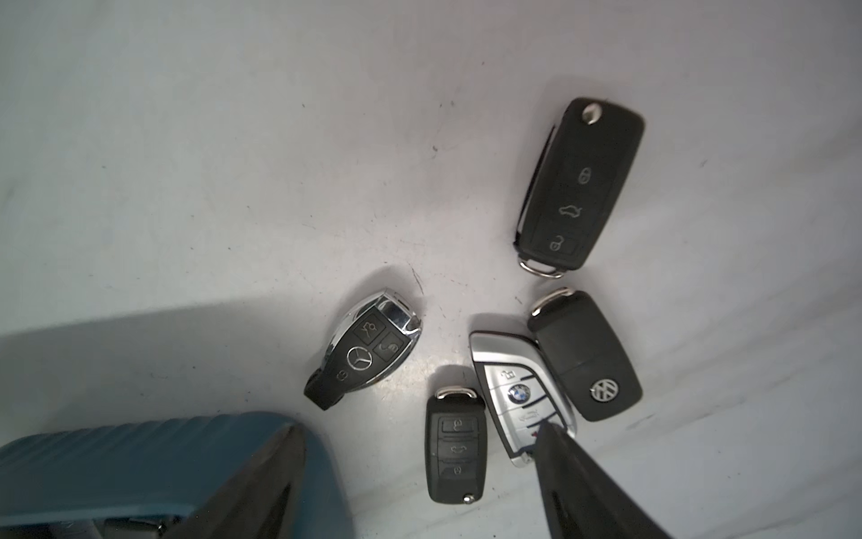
Looking down the gripper's axis, the fingertips are behind the car key at x=591, y=147 by 63 millimetres.
The vertical component of the car key at x=591, y=147's offset from the gripper axis, in the wrist image, is 75 millimetres up.
Compared with the fingertips, the car key at x=591, y=147 sits off to the side by 65 millimetres right.
From the look of it, the BMW key at x=528, y=401 is 153 millimetres from the camera.
To grasp the BMW key at x=528, y=401, the jaws have to slide right.
